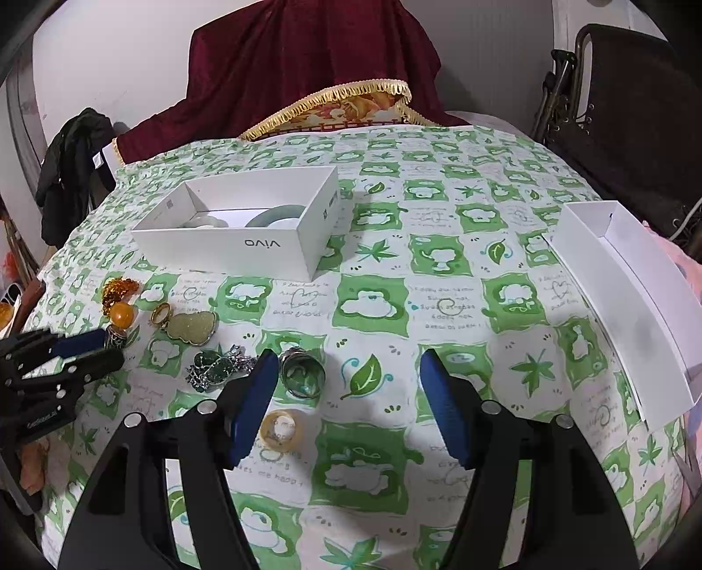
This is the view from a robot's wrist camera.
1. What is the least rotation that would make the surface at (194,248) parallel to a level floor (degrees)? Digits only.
89
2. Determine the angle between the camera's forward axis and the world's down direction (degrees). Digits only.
42
